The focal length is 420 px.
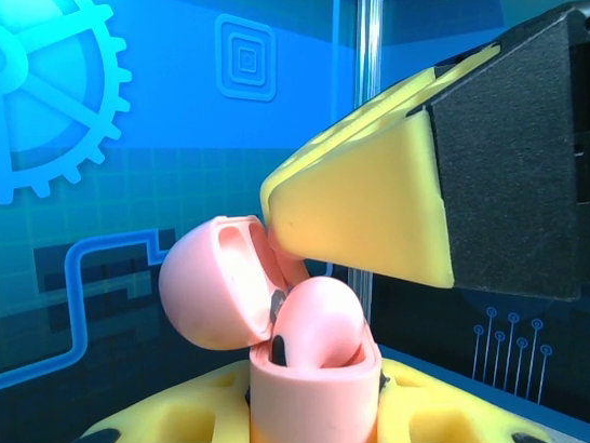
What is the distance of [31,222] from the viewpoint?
0.470 metres

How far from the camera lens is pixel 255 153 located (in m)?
0.680

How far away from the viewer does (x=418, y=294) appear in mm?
816

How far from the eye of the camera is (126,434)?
0.062m

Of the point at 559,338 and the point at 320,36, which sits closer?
the point at 559,338

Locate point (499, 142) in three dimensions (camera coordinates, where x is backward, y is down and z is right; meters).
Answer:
(-0.079, -0.015, 0.039)

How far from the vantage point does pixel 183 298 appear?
0.070m

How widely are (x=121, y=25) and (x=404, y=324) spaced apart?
2.313 feet

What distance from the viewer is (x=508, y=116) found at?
79 mm

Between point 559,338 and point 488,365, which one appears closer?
point 559,338

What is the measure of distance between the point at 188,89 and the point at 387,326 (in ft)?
1.985

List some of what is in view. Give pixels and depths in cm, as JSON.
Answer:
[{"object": "matching earbud", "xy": [324, 319], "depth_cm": 6.8}, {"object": "salmon-pink charging case", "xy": [313, 420], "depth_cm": 5.8}]

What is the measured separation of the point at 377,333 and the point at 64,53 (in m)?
0.744

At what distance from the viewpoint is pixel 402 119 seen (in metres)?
0.079

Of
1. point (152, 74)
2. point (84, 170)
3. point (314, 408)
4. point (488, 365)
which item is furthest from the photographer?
point (488, 365)

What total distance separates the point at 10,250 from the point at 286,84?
1.525 ft

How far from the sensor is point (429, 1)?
0.733m

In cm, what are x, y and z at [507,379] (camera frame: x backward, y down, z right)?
(-70.7, 27.4, 36.8)
